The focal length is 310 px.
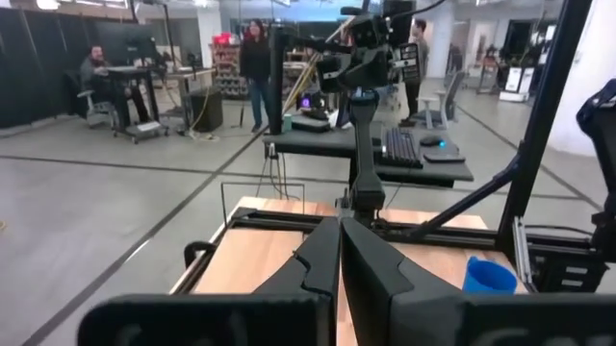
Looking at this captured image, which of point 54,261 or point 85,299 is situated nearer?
point 85,299

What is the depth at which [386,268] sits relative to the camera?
6.8cm

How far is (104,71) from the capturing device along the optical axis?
4020 millimetres

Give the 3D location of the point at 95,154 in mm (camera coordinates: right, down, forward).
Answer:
(-2430, -251, 3494)

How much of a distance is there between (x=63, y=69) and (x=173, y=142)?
1924 mm

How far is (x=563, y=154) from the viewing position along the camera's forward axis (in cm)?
320.7

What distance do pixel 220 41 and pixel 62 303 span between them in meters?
3.719

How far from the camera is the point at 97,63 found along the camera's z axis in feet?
13.519

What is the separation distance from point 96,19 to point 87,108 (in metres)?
1.194

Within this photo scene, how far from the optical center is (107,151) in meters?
3.549

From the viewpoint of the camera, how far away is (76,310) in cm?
164.5

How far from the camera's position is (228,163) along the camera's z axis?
3.242 metres

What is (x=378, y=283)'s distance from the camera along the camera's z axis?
63 mm

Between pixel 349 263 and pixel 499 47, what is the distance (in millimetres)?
5248

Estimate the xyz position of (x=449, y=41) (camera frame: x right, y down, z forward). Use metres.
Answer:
(1.904, -1.842, 4.226)

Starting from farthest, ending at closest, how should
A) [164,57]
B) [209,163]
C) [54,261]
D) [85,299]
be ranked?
[164,57]
[209,163]
[54,261]
[85,299]

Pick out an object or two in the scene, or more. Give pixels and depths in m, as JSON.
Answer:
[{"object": "bright blue mug", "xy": [490, 277], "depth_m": 0.571}]

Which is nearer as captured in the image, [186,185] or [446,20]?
[186,185]
